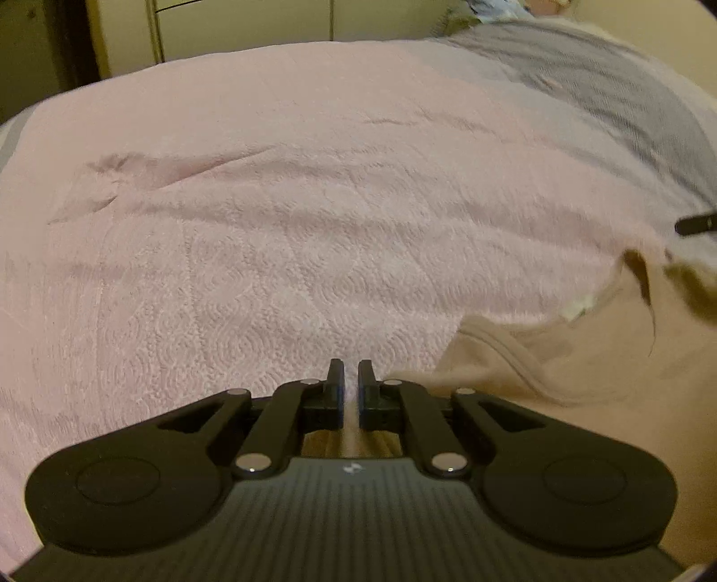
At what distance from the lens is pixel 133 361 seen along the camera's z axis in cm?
15.6

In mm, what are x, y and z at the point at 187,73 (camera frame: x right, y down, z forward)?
(-330, -427, 498)

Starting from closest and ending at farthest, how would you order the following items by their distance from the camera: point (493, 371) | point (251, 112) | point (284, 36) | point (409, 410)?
point (409, 410), point (493, 371), point (251, 112), point (284, 36)

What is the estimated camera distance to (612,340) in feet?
0.56

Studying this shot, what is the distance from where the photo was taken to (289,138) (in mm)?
310

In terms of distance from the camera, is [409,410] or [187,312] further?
[187,312]

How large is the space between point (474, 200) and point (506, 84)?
19.01 inches

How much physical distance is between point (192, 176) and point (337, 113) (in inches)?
7.48

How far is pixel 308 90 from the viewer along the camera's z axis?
411 millimetres

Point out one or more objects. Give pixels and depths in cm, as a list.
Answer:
- pink bedspread (277, 233): 22.4 cm

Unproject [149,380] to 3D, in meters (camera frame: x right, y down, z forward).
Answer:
(-0.112, 0.052, 0.151)

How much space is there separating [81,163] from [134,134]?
3.34 inches

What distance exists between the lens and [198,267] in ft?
0.67

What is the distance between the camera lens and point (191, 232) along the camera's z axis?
0.22 m

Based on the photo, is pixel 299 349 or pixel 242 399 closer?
pixel 242 399

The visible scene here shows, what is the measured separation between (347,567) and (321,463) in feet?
0.09

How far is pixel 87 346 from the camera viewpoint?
0.519ft

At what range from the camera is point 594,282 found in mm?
207
